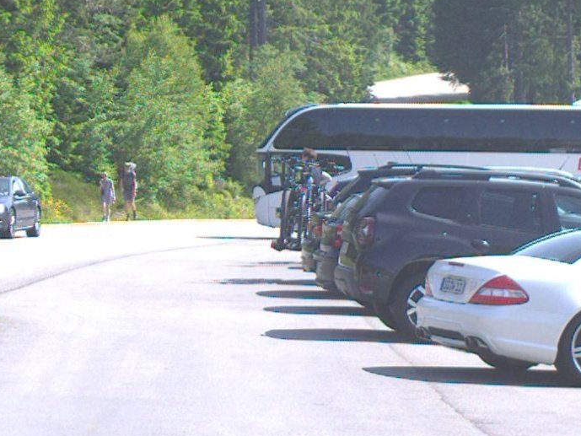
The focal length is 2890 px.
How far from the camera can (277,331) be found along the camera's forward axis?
2818 centimetres

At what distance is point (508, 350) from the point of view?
2342 centimetres

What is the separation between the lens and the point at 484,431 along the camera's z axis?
730 inches

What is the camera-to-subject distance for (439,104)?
7220 cm

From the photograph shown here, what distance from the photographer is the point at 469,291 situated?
78.7 ft

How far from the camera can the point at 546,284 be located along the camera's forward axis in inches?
917

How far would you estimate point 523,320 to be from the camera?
915 inches

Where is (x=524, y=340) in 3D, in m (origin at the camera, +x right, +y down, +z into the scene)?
(1.88, 0.97, 23.26)

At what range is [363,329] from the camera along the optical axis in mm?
28954

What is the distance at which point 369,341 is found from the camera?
1073 inches
